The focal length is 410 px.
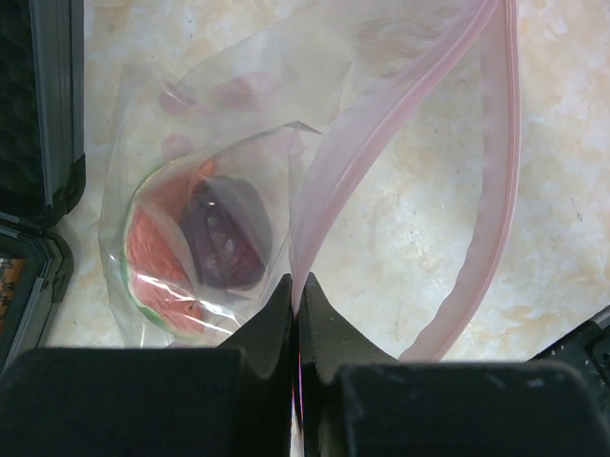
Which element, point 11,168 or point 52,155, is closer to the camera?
point 52,155

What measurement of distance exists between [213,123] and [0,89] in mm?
148

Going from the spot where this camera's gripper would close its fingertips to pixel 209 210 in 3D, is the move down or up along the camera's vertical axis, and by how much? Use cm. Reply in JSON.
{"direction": "up", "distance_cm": 3.4}

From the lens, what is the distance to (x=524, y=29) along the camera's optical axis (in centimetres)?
37.3

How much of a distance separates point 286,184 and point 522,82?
235mm

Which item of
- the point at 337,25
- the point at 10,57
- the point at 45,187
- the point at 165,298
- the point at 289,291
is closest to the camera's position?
the point at 289,291

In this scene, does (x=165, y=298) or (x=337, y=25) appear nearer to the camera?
(x=165, y=298)

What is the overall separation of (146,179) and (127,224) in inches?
1.57

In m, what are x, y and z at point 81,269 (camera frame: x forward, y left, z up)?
(0.336, 0.185, -0.034)

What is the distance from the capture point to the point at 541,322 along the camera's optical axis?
37.6cm

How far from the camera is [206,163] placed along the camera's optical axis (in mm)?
344

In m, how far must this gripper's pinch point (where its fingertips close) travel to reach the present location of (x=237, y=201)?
0.206

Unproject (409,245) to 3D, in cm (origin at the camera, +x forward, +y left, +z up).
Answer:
(36.4, -9.2, -1.5)

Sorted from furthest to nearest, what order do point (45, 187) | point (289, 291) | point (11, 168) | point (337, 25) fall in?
point (337, 25)
point (11, 168)
point (45, 187)
point (289, 291)

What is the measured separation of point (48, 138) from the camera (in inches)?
9.17

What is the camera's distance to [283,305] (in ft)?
0.368

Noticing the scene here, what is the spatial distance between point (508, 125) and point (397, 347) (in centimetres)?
22.3

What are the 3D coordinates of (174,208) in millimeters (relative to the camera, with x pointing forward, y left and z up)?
(337, 107, 17)

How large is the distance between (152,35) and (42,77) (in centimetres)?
15.6

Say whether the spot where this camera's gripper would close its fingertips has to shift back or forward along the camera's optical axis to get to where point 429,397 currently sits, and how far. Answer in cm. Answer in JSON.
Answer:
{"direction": "back", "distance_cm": 11.7}

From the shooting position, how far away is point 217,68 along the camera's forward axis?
34.7 cm

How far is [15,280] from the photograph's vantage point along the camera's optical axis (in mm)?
281

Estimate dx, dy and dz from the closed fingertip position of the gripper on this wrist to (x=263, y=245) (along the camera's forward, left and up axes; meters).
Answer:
(0.190, 0.032, 0.006)

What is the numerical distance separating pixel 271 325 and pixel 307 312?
14mm

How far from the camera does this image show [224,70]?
1.139 ft

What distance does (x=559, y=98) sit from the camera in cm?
37.7
